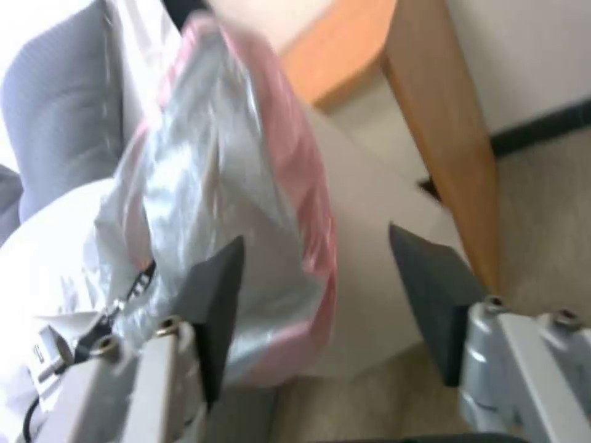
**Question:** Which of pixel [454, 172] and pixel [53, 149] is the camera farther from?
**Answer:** Pixel [53, 149] is further.

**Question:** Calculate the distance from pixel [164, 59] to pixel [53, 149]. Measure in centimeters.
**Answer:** Best guess: 27 centimeters.

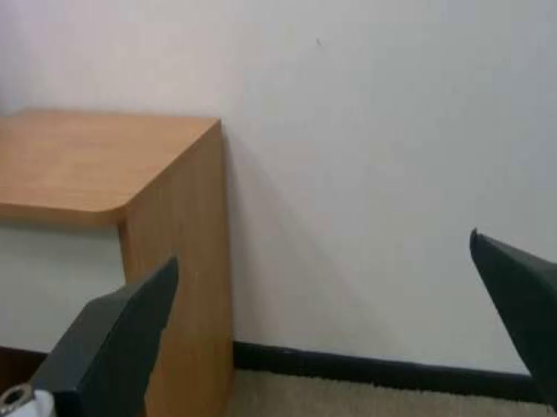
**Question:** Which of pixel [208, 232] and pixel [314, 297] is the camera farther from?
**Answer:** Pixel [314, 297] is further.

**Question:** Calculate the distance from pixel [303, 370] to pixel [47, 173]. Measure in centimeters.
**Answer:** Best guess: 57 centimeters.

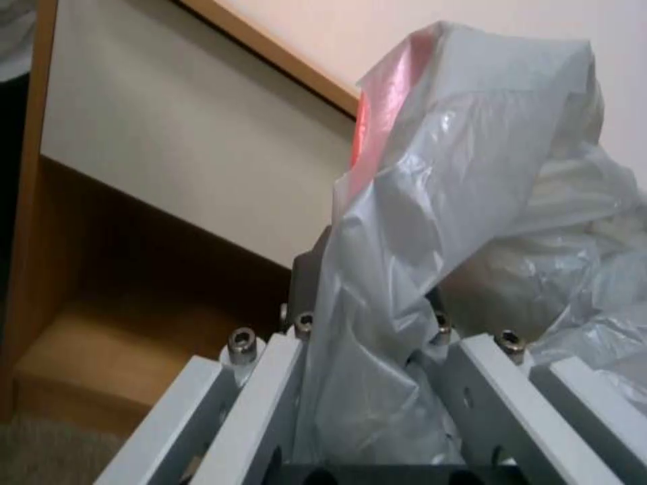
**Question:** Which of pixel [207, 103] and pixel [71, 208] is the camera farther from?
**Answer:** Pixel [71, 208] is further.

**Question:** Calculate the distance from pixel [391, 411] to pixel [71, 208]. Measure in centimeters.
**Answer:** Best guess: 43 centimeters.

